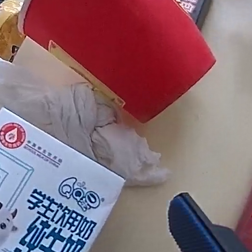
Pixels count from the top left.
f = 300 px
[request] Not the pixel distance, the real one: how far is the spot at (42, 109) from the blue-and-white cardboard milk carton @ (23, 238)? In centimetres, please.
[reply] It comes to 6.7 cm.
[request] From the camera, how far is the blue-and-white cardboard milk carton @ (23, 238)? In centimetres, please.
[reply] Close to 10.8 cm.
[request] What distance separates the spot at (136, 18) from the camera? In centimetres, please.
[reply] 12.5 cm.
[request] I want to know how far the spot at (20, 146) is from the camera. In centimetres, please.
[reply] Estimated at 11.5 cm.
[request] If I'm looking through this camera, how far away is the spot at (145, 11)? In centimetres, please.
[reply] About 12.5 cm.
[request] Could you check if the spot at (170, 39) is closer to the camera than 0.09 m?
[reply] No
